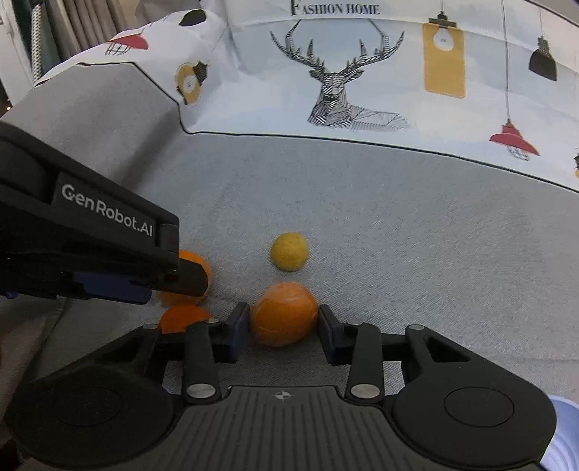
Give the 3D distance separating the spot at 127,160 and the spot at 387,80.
About 342 mm apart.
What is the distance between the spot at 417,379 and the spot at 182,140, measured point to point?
About 374 mm apart.
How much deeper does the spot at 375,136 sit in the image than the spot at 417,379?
Something like 238 mm.
